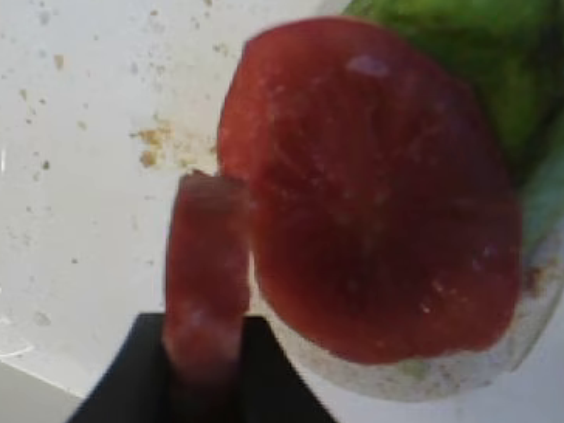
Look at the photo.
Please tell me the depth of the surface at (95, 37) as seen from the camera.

About 222 mm.

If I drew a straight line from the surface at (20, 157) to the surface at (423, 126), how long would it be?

About 146 mm.

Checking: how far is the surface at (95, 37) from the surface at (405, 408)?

About 137 mm.

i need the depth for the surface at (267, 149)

About 172 mm.

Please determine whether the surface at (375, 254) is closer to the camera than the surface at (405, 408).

Yes.

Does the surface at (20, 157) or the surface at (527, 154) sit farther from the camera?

The surface at (20, 157).

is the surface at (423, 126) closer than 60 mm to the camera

No.

